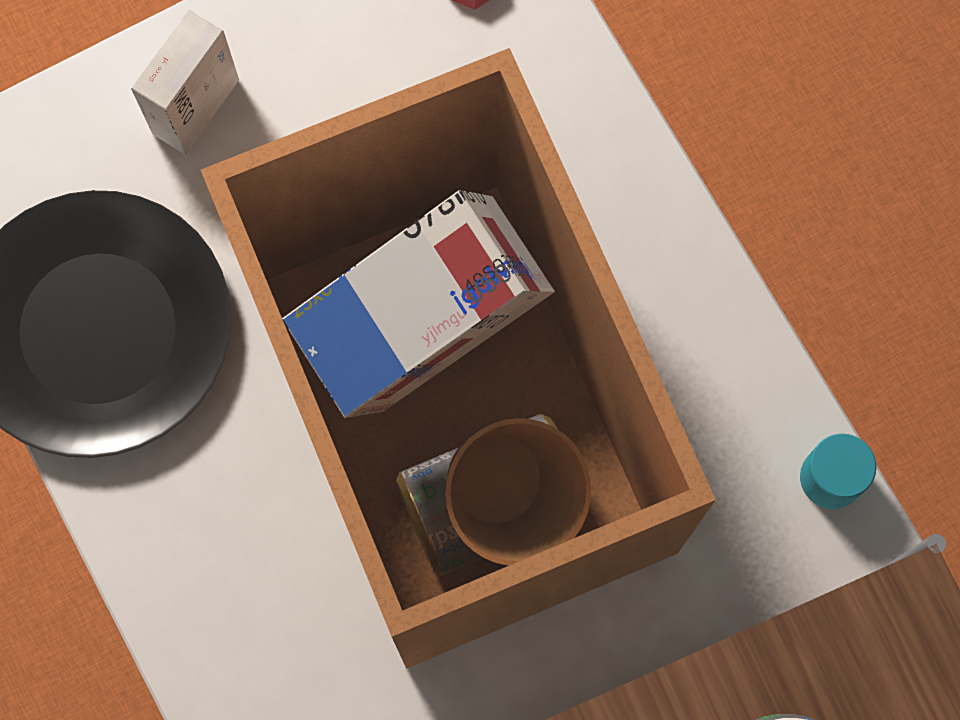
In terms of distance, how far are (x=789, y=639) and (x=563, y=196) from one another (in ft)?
0.950

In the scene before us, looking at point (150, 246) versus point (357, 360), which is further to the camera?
point (150, 246)

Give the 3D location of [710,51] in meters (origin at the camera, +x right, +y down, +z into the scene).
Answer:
(0.278, -0.372, 2.327)

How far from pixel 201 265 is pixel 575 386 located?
274mm

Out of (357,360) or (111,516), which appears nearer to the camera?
(357,360)

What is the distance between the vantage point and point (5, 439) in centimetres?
221.5

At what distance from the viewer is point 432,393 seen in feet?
4.394

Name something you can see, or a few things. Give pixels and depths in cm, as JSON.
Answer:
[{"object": "plate", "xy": [106, 323], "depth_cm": 135.0}]

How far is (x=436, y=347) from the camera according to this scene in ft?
3.611

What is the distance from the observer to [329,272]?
4.462ft

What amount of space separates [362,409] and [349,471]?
0.670 ft

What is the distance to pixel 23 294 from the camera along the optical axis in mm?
1354

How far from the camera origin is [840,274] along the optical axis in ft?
7.417

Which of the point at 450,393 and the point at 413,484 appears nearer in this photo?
the point at 413,484

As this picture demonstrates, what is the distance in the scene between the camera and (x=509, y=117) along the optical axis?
1200 millimetres

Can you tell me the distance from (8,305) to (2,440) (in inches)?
35.52

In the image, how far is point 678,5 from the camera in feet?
7.682

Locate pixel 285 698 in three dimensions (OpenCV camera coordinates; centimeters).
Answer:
(-13.0, 22.7, 129.3)
